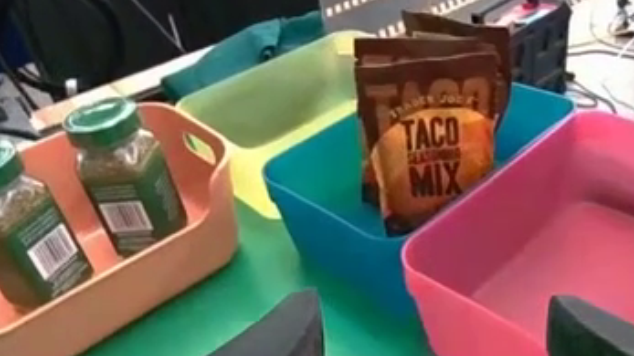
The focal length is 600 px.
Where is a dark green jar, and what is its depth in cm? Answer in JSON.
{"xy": [123, 168], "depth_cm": 36.5}
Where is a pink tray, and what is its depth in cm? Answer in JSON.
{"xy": [598, 223], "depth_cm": 39.4}
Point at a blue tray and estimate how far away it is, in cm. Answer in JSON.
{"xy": [333, 223], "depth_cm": 33.2}
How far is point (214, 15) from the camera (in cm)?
218.1
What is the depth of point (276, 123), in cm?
53.4
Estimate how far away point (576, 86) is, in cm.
240.2
